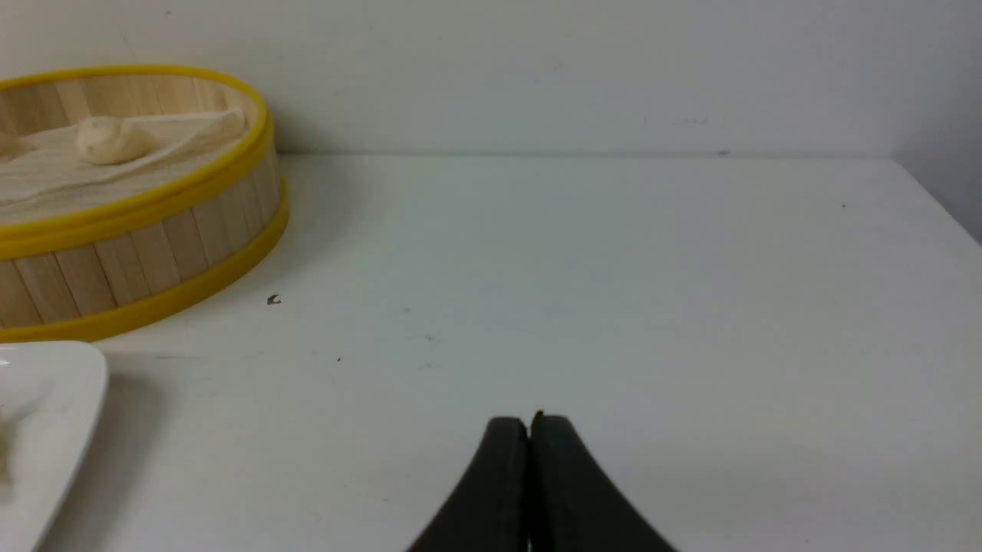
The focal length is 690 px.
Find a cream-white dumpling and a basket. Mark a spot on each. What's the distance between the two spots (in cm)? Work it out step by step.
Cream-white dumpling: pixel (112, 140), depth ≈ 50.1 cm
Basket: pixel (153, 244), depth ≈ 38.2 cm
Gap across the image ≈ 12.1 cm
Depth gap = 50.1 - 38.2 = 11.9 cm
Straight-line distance = sqrt(gap across the image^2 + depth gap^2) = sqrt(12.1^2 + 11.9^2) = 17.0 cm
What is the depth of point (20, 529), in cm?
27.7
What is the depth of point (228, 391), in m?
0.354
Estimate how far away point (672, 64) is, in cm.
53.5
